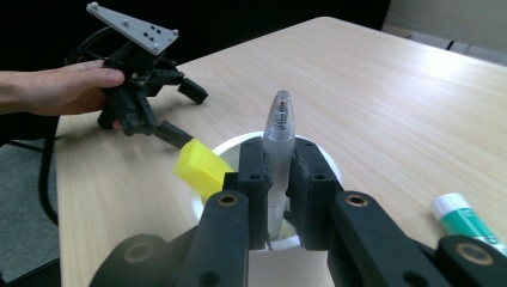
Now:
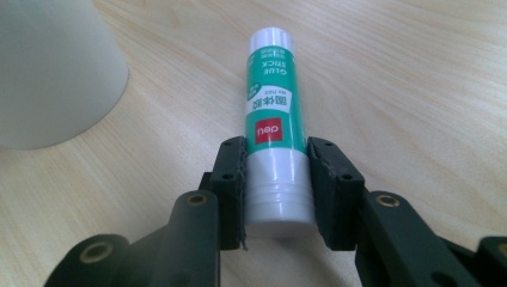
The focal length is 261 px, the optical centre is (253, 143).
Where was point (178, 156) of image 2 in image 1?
out of view
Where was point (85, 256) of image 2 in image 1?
on the gripper
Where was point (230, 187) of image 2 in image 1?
on the gripper
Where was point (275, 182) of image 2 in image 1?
out of view
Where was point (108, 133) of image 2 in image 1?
out of view
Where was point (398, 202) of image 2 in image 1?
on the gripper
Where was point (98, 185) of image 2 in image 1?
out of view
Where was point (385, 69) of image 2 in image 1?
out of view
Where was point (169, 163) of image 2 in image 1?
out of view
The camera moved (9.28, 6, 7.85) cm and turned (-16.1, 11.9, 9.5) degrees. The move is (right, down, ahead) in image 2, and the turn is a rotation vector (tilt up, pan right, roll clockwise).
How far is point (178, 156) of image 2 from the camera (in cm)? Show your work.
Same point in image 1: out of view, so can't triangulate
Estimated depth ≈ 12.4 cm
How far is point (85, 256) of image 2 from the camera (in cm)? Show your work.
Same point in image 1: it moves with the camera, so can't triangulate
Estimated depth ≈ 5.4 cm
